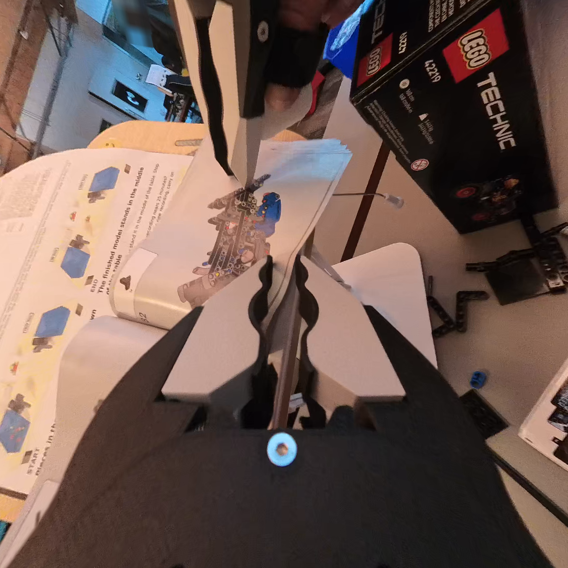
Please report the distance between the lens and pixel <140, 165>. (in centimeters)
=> 21.8
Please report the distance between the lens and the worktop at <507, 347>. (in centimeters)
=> 20.2
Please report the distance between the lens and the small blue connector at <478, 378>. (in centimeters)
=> 20.5
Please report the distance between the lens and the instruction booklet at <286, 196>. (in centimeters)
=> 17.1
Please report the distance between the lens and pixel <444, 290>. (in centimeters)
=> 25.0
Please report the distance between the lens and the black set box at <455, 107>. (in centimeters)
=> 13.2
